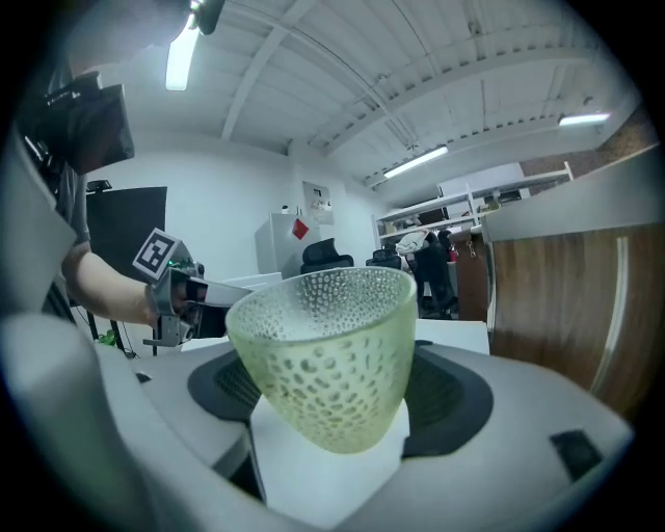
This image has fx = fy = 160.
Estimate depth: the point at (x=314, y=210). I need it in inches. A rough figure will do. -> 80 in
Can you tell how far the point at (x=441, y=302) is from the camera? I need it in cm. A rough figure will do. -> 141 cm
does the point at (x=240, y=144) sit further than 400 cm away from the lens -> nope
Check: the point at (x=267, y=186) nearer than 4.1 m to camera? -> yep
